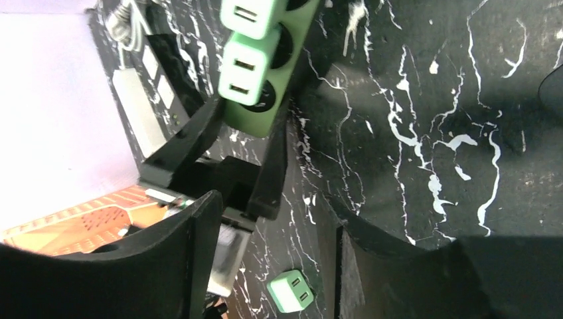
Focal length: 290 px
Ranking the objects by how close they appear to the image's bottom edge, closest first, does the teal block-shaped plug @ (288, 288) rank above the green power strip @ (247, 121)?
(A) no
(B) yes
B
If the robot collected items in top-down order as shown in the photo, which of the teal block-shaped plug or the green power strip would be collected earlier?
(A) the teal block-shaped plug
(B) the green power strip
B
